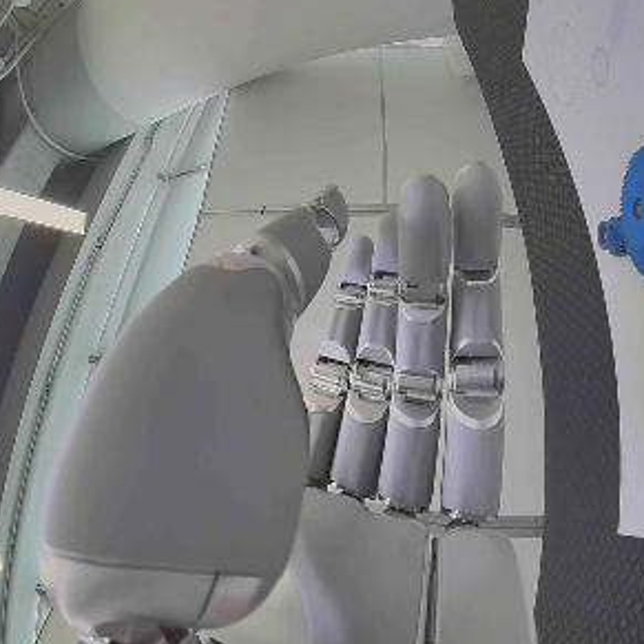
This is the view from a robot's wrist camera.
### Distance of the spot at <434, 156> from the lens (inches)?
Around 52.6in.

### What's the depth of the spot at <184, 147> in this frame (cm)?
The depth is 184.8cm.

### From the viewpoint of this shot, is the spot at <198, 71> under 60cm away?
No

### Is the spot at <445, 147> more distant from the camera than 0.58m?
Yes

